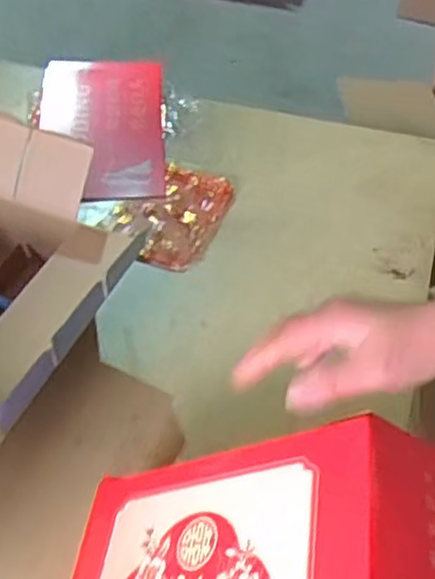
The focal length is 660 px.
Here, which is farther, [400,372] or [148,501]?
[148,501]

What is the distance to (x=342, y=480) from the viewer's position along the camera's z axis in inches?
16.86

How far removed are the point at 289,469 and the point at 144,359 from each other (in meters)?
0.392

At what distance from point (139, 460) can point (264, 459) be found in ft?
0.958

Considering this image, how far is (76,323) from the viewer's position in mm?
687

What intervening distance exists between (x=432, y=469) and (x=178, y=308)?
0.474m

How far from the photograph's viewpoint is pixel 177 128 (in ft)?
3.569

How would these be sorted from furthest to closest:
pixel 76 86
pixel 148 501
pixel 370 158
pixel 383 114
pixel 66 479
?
pixel 383 114 > pixel 76 86 > pixel 370 158 > pixel 66 479 > pixel 148 501

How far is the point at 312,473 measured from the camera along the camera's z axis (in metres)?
0.436

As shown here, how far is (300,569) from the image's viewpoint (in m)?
0.402

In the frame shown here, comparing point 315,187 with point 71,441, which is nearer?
point 71,441

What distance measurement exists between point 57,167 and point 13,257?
0.156 m

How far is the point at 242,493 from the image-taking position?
0.466 metres

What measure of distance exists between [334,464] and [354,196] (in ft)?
2.084

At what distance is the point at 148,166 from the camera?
1.051 metres

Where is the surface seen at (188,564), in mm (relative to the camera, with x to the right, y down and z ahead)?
(-20, 194, 460)

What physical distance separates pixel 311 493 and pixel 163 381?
1.264 ft

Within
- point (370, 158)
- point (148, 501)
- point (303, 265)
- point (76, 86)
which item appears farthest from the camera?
point (76, 86)

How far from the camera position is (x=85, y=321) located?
69.4 cm

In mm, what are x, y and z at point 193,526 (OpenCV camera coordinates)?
(-18, 173, 478)

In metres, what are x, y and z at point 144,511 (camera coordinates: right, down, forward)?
(-0.058, 0.178, 0.524)

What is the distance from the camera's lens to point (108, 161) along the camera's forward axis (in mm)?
1039

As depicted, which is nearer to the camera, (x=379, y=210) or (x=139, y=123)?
(x=379, y=210)
